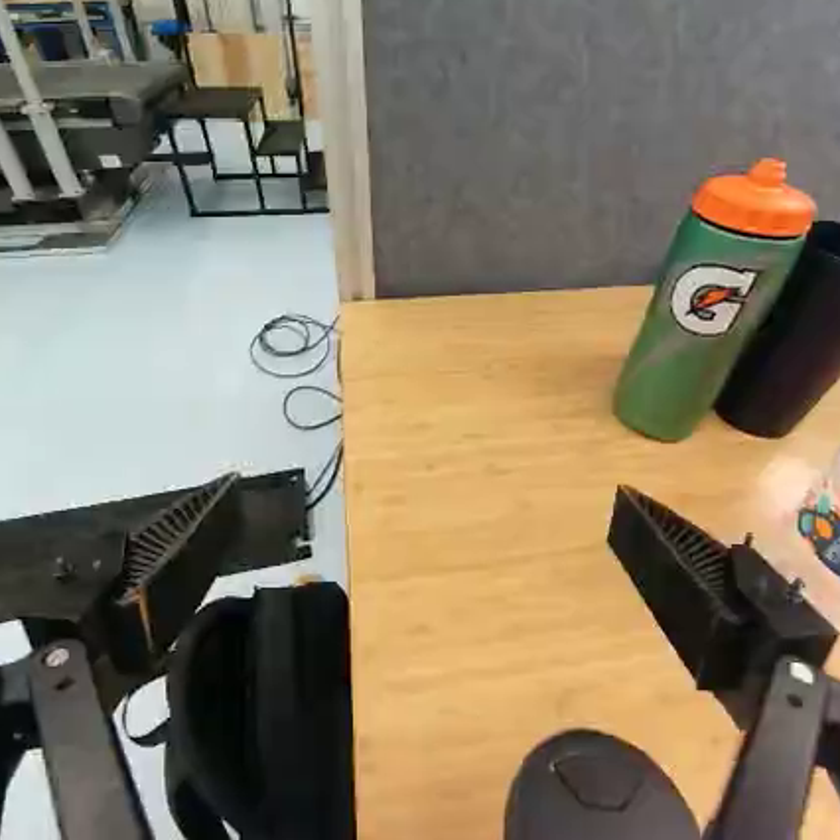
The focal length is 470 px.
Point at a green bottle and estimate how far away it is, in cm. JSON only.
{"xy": [738, 243], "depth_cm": 30.0}
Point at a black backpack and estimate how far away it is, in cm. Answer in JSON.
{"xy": [261, 663], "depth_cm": 52.8}
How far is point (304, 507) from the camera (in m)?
1.156
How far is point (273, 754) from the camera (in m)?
0.493
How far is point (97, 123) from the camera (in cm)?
174.6
